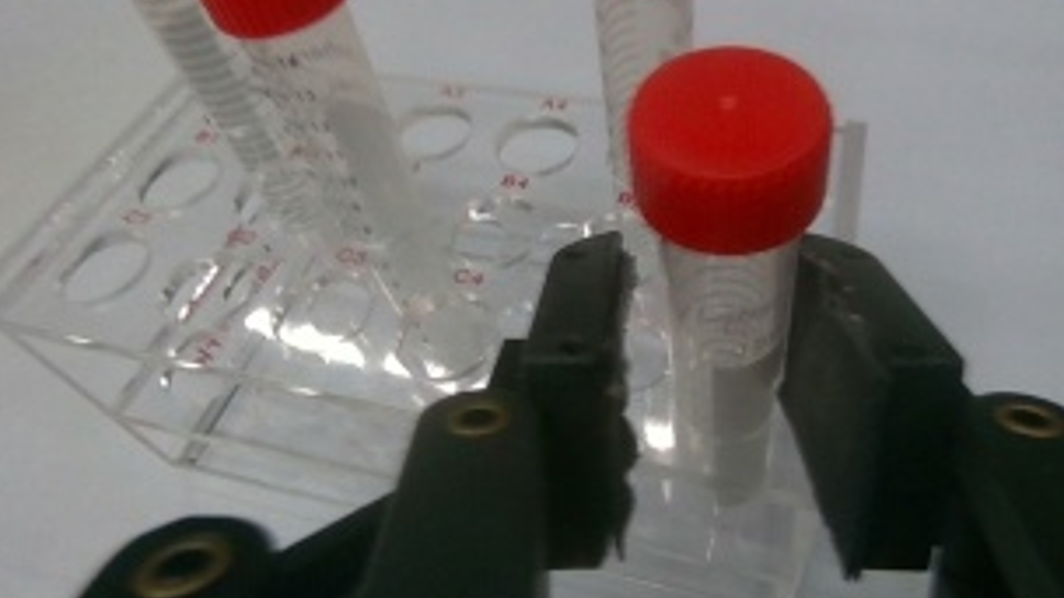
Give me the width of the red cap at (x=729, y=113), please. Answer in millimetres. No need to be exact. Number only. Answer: 16
